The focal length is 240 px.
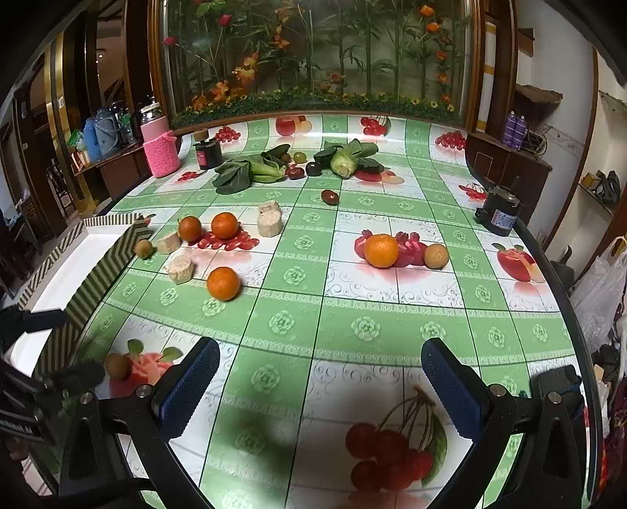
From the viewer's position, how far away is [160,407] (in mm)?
54

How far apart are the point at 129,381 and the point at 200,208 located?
267mm

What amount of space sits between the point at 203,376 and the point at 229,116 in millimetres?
1410

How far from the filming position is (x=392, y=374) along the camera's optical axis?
15.6 cm

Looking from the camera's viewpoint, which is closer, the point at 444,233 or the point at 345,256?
the point at 345,256

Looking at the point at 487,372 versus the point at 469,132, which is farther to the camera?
the point at 469,132

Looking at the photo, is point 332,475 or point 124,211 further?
point 124,211

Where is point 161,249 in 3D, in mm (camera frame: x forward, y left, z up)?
(250, 196, 25)

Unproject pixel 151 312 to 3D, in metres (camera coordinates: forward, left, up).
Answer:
(0.194, 0.167, -0.043)

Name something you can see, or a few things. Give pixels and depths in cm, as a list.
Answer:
- pink knit-covered jar (160, 152): 41.5 cm
- black can (499, 215): 26.1 cm
- small brown fruit (436, 256): 22.0 cm
- dark jar (209, 154): 43.2 cm
- cabbage (344, 160): 36.7 cm

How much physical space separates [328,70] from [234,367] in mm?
1362

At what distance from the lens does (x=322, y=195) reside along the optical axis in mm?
318

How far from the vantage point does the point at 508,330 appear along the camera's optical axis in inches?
6.78

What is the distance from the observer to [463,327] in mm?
181

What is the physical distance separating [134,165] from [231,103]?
28.15 inches

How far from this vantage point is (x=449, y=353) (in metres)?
0.08

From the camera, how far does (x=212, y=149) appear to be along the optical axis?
429 mm

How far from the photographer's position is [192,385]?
75 mm
